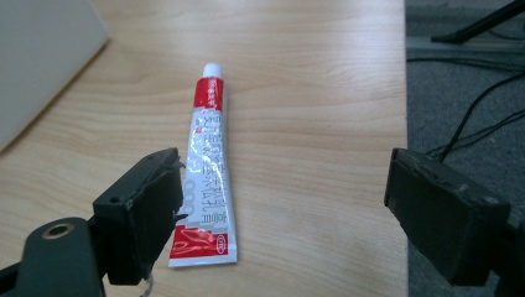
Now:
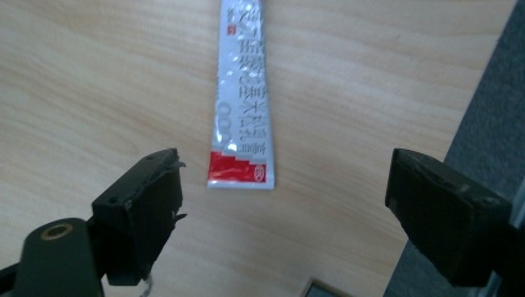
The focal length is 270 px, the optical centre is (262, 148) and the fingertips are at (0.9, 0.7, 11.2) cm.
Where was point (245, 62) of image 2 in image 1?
[207, 149]
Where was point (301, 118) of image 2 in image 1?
[260, 192]
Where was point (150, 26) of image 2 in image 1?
[144, 145]
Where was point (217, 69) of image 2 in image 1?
[185, 157]
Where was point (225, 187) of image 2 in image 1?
[188, 265]
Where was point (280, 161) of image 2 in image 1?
[242, 233]
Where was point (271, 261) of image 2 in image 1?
out of view
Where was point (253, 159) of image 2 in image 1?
[214, 228]
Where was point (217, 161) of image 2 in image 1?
[180, 235]
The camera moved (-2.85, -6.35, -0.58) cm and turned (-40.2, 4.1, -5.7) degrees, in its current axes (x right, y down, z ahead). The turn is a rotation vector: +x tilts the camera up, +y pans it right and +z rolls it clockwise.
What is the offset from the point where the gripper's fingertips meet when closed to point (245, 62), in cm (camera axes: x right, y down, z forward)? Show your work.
Same point in image 1: (207, 149)
Lens distortion: small
Without the rotation = (207, 149) rotated by (40.2, -4.1, 5.7) degrees = (177, -91)
Parallax in y = -91 - 62 = -153 px
Pixels from centre = -91 - 148 = -239 px
Depth = (focal length * move down - pixels from centre * move ahead) / parallax = (270 * (-6.35) - (-239) * (-0.58)) / (-153) = (-1714.5 - 138.62) / (-153) = -1853.12 / (-153) = 12.1 cm
Right of the camera = (x - centre x) * depth / focal length = (245 - 262) * 12.1 / 270 = -0.8 cm
Down from the camera = (y - centre y) * depth / focal length = (62 - 148) * 12.1 / 270 = -3.9 cm
From the fingertips = (right, down, depth) - fingertips = (-0.8, -3.9, 12.1) - (0.9, 0.7, 11.2) = (-1.7, -4.6, 0.9) cm
Between the fingers? no
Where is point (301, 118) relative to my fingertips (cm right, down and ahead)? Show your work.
Same point in image 1: (260, 192)
Lens distortion: small
Without the rotation = (260, 192) rotated by (40.2, -4.1, 5.7) degrees = (244, -15)
Parallax in y = -15 - 118 = -133 px
Pixels from centre = -15 - 148 = -163 px
Depth = (focal length * move down - pixels from centre * move ahead) / parallax = (270 * (-6.35) - (-163) * (-0.58)) / (-133) = (-1714.5 - 94.54) / (-133) = -1809.04 / (-133) = 13.6 cm
Right of the camera = (x - centre x) * depth / focal length = (301 - 262) * 13.6 / 270 = 2.0 cm
Down from the camera = (y - centre y) * depth / focal length = (118 - 148) * 13.6 / 270 = -1.5 cm
From the fingertips = (right, down, depth) - fingertips = (2.0, -1.5, 13.6) - (0.9, 0.7, 11.2) = (1.1, -2.2, 2.4) cm
Between the fingers? no
